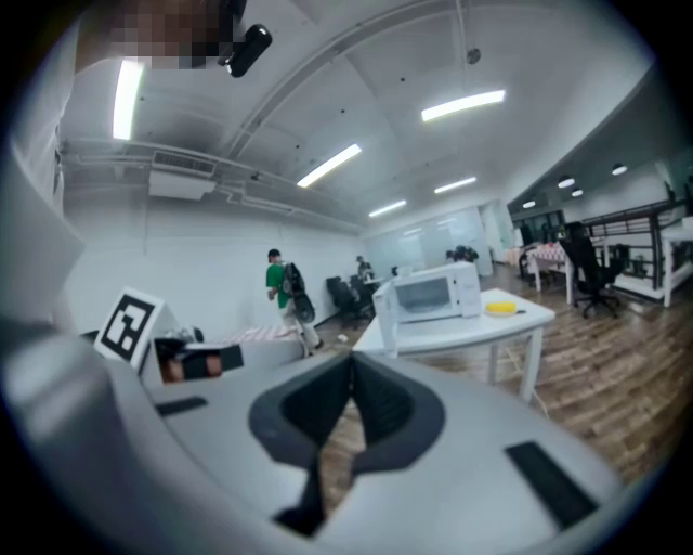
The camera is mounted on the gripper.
Give me the depth of pixel (432, 242). Use centimetres. A rough figure will do. Don't use digits.
=> five hundred thirty-four centimetres
What depth does the camera see pixel (347, 183) at (centimetres)? A rough figure will do. Don't use digits.
=> four hundred fifty-five centimetres
Check whether the distance from the camera to pixel (414, 284) exceeds 46 centimetres. Return a boolean.
=> true
How far away from the viewer does pixel (311, 296) sit (centimetres)? A rough figure will do. Don't use digits.
=> three hundred ninety-one centimetres
What distance separates pixel (219, 288) from the camera (centimetres)? A rough figure will do. Don't use digits.
=> two hundred twenty-eight centimetres
